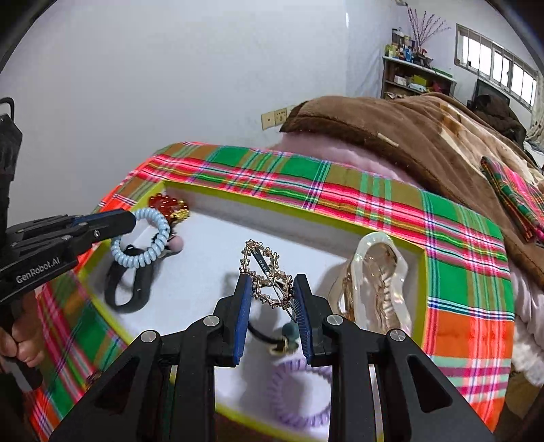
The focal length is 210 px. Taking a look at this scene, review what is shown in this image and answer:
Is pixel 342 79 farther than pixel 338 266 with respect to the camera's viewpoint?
Yes

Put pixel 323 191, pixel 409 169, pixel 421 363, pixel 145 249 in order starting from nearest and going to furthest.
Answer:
pixel 421 363 < pixel 145 249 < pixel 323 191 < pixel 409 169

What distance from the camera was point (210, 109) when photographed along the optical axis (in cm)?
78.3

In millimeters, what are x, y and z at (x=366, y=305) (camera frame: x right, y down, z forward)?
(57, 46, 111)

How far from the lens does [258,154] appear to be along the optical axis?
0.956 ft

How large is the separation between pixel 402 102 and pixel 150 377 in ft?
2.227

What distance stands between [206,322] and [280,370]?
75 millimetres

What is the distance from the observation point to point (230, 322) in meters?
0.077

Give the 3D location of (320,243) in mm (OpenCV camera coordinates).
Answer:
(42, 13, 175)

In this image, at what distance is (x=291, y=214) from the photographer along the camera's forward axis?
17.2 centimetres

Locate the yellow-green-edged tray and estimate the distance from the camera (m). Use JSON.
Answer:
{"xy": [272, 203], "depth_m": 0.176}

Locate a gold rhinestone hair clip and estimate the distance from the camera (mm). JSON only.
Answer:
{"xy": [267, 272], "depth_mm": 129}

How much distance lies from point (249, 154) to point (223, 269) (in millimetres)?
188

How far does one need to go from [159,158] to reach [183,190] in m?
0.166

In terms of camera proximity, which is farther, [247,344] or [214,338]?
[247,344]

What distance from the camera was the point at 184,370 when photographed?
4.9 cm

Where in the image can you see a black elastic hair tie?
[267,338]

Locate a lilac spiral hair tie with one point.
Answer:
[299,397]

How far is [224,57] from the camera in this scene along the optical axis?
65.4 cm

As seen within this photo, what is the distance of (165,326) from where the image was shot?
138 millimetres

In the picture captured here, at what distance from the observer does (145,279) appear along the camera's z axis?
0.504ft
